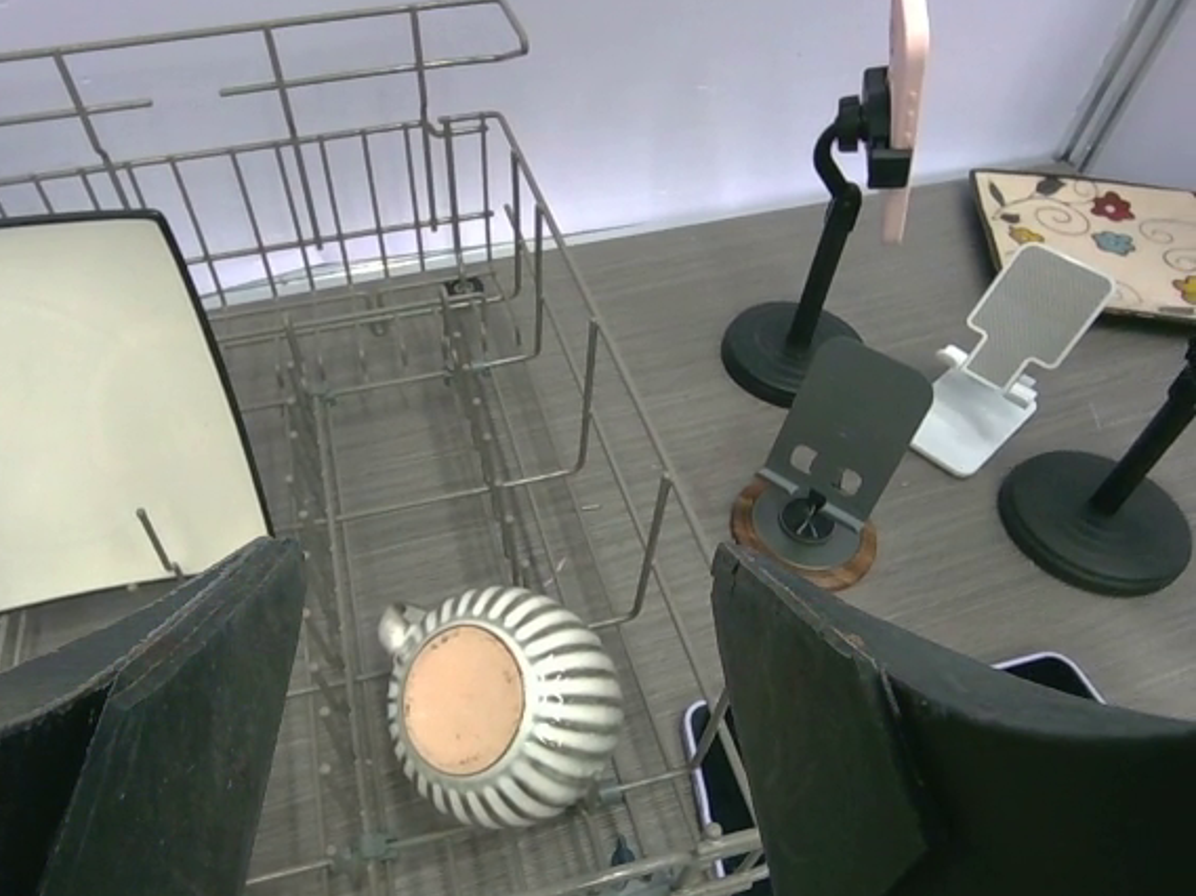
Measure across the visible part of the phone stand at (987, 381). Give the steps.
Physical span ≈ 15.4 cm
Edges: (935, 461), (1068, 259)
Apparent span = √((1068 − 935)² + (461 − 259)²) = 242 px
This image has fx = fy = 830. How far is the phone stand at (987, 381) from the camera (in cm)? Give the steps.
Distance from the camera = focal length × physical span / apparent span = 830 × 15.4 / 242 = 52.8 cm
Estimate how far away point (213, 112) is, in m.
0.609
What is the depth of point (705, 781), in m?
0.425
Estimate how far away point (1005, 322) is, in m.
0.556
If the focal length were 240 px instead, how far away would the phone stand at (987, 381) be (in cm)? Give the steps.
Distance from the camera = focal length × physical span / apparent span = 240 × 15.4 / 242 = 15.3 cm
